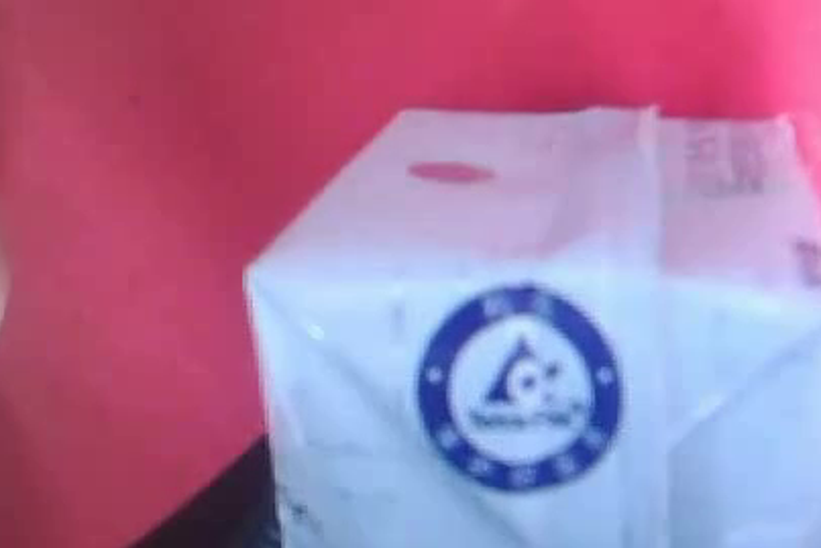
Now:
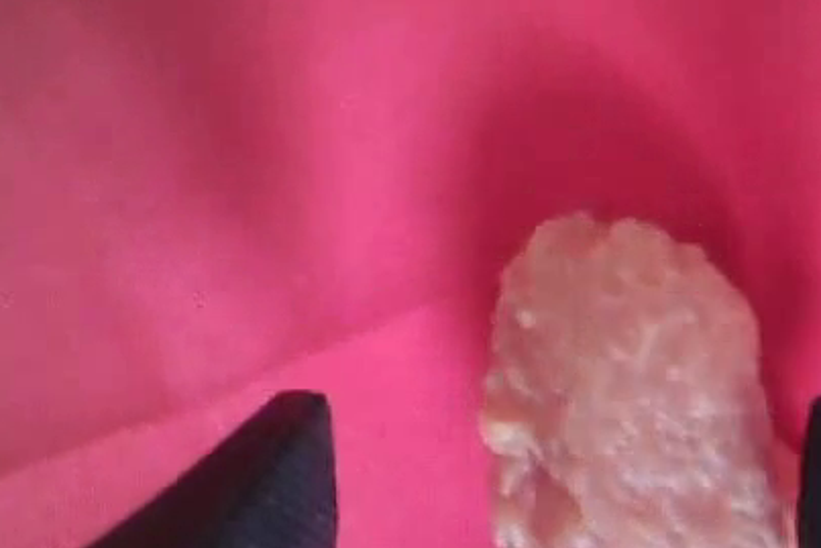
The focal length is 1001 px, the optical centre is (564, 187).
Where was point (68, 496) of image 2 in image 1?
hidden
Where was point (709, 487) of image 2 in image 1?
out of view
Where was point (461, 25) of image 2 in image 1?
out of view
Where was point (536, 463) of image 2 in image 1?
out of view
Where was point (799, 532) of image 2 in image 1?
on the gripper
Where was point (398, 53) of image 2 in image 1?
out of view
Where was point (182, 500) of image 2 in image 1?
on the gripper
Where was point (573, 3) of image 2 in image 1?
out of view
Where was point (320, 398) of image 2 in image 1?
on the gripper
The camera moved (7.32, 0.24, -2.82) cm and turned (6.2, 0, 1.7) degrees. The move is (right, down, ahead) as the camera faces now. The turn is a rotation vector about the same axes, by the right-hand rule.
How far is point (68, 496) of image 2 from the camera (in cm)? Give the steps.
In image 1: hidden, so can't triangulate
Estimated depth ≈ 14.6 cm
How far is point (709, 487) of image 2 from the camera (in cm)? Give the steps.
In image 1: out of view, so can't triangulate
Estimated depth ≈ 11.3 cm
